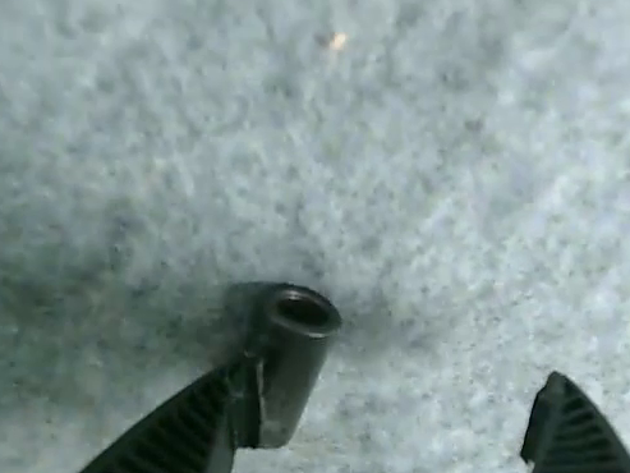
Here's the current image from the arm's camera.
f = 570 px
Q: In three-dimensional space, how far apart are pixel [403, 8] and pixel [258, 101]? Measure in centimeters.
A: 3cm
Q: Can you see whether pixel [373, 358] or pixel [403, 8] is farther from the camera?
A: Pixel [373, 358]
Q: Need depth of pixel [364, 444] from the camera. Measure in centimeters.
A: 15cm
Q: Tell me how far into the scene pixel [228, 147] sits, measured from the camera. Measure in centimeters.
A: 11cm
